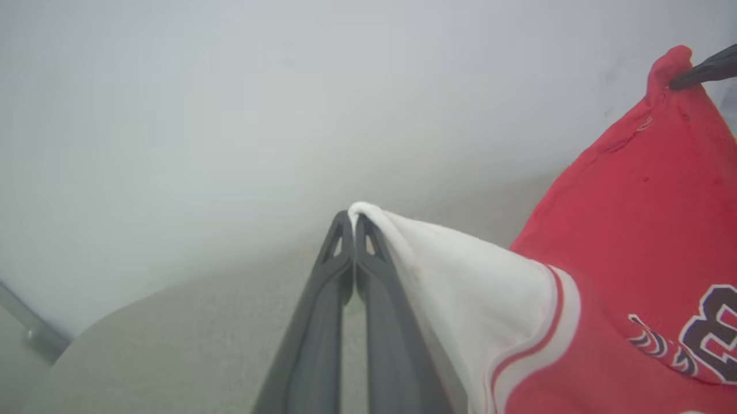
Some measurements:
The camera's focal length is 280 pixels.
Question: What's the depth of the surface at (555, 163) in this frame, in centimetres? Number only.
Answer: 69.9

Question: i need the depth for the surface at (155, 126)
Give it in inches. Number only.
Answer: 18.4

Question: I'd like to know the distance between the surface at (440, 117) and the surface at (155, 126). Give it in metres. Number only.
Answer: 0.526

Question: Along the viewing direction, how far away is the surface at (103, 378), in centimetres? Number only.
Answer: 26.9

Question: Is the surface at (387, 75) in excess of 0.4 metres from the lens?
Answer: yes

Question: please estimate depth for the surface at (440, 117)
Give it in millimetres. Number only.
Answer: 574

